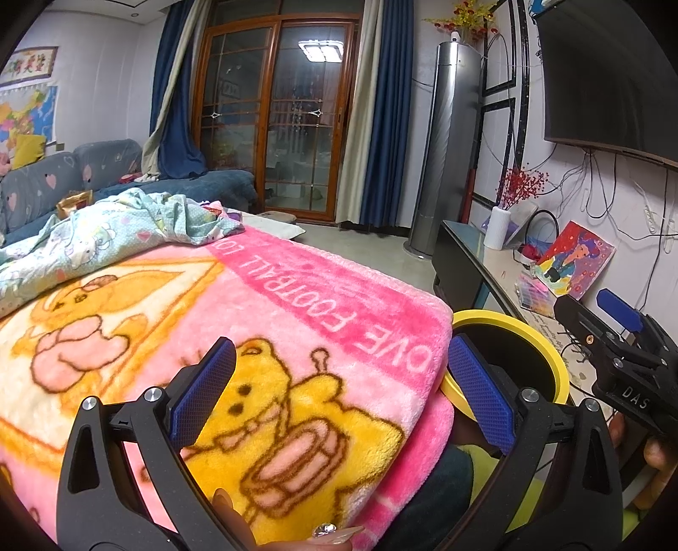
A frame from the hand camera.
the surface at (265, 262) vs the surface at (509, 146) nearer: The surface at (265, 262)
the surface at (363, 173) depth from viewpoint: 2.1 m
farther of the surface at (491, 79) and the surface at (154, 157): The surface at (154, 157)
camera range to the surface at (274, 325): 0.3 m
the surface at (305, 130) depth (from camera): 2.3 m
real distance the surface at (274, 325) to the surface at (363, 173): 2.0 m
